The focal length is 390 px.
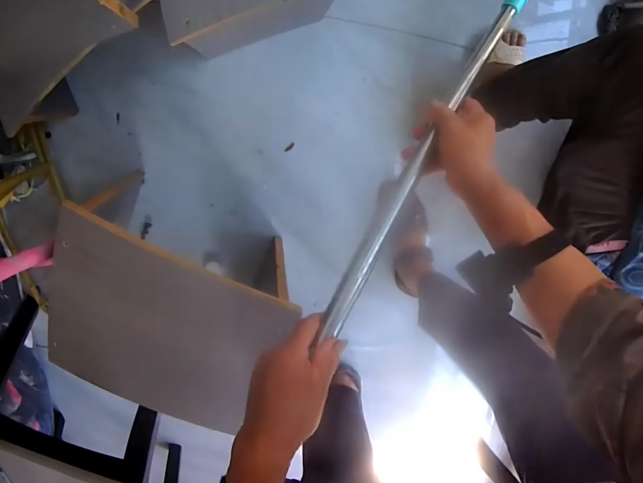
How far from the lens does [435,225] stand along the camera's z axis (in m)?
0.776

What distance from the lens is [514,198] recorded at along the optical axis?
0.317m

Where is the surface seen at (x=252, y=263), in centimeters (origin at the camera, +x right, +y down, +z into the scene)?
(-14.7, 4.5, 80.6)

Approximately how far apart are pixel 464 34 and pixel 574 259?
1.952 feet

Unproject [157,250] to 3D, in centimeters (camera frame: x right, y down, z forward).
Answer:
(-21.8, 1.5, 47.9)

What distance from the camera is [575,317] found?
10.64 inches

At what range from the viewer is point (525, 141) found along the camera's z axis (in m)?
0.807

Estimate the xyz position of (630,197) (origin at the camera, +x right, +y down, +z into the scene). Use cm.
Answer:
(38.7, -5.4, 38.0)

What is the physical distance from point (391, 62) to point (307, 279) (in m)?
0.473

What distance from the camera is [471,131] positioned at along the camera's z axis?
35.1 cm

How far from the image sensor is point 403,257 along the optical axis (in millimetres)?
793

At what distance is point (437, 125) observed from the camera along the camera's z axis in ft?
1.257

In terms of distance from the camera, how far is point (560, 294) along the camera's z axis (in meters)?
0.289

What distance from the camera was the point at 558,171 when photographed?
17.72 inches
